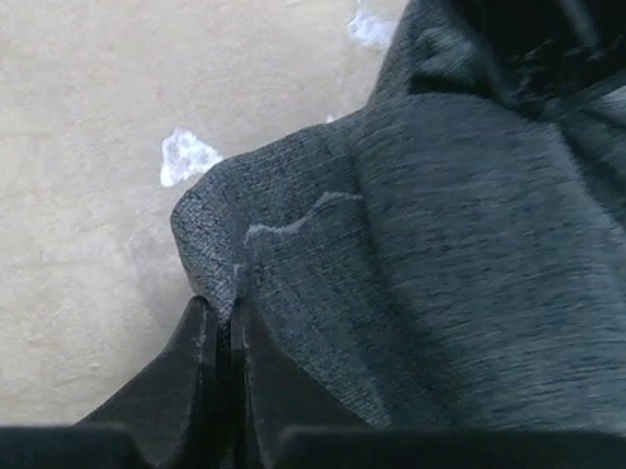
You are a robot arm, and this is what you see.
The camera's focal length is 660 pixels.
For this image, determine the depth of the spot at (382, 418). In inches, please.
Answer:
5.7 in.
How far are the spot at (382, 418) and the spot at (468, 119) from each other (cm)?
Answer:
7.0 cm.
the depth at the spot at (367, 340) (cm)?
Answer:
15.1 cm.
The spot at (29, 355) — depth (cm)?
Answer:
15.3 cm.
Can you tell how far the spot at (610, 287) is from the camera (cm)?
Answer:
14.2 cm.
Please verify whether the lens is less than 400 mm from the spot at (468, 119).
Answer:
Yes.
